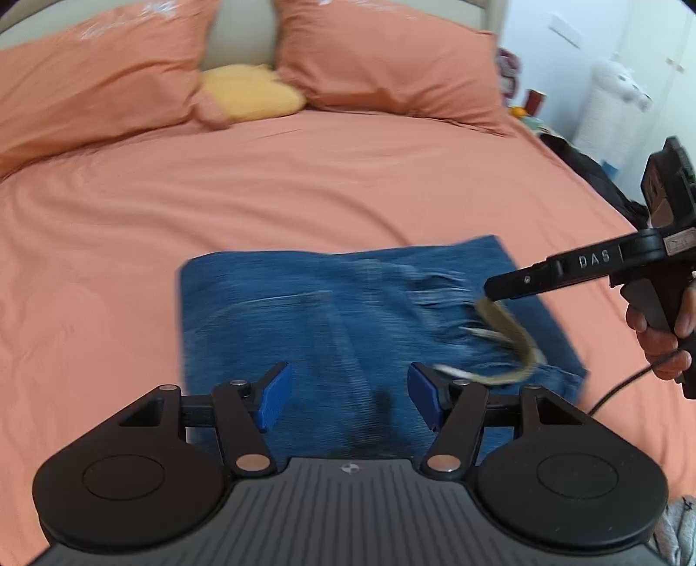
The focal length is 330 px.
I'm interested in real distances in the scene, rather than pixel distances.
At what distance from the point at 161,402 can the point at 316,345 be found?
12.7 centimetres

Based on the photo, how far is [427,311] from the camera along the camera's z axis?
241 millimetres

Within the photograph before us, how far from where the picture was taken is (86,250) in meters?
0.289

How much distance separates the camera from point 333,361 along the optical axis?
0.643 feet

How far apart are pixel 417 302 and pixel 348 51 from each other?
2.084ft

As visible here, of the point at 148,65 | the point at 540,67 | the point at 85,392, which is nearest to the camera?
the point at 85,392

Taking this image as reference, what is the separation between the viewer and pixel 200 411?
86 mm

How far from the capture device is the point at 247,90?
55.9 cm

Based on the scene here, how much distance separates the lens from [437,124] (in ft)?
2.277

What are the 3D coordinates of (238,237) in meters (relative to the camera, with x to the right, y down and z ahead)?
(-0.119, -0.061, 0.338)

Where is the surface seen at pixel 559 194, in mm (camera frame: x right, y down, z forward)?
(492, -227, 599)

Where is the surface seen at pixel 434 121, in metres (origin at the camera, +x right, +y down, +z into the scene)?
(0.222, -0.431, 0.707)

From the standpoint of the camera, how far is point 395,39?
0.581 m

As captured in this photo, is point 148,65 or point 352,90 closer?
point 148,65

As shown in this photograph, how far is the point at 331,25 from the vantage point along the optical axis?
21.25 inches

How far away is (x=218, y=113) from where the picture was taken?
506 millimetres

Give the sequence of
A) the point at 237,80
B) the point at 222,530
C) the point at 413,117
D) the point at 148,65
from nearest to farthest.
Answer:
the point at 222,530, the point at 148,65, the point at 237,80, the point at 413,117

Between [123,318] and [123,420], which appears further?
[123,318]

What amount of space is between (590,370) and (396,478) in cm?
39.1

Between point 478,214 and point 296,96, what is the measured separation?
1.507 ft

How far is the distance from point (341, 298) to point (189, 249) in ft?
0.623

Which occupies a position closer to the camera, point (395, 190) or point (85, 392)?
point (85, 392)

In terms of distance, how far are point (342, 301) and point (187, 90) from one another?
21.63 inches
